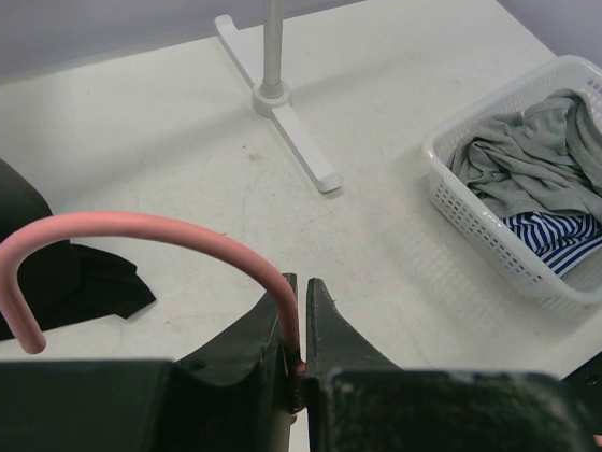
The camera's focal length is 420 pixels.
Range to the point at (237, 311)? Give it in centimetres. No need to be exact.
about 49 cm
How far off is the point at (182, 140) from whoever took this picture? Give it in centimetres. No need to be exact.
about 60 cm
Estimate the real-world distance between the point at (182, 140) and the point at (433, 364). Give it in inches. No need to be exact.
about 17 in
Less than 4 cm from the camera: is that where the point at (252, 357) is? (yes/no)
no
